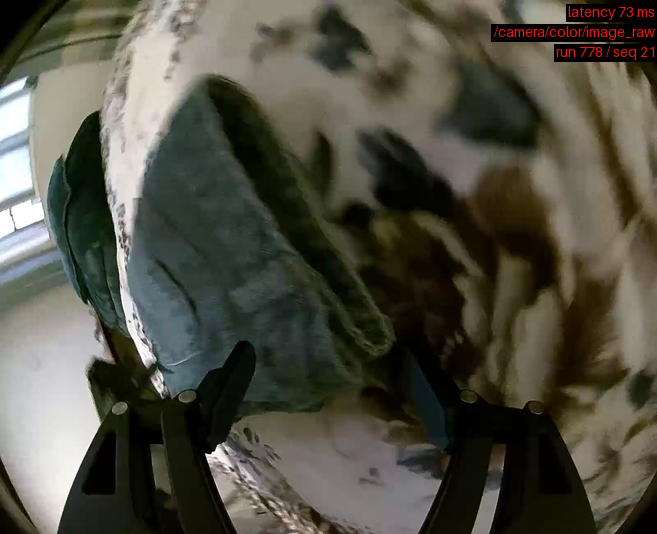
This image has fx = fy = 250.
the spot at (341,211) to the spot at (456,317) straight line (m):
0.064
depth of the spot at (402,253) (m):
0.095
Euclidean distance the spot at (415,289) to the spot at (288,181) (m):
0.071
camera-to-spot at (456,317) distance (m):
0.088
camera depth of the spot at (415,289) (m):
0.095
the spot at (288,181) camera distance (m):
0.106
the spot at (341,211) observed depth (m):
0.104
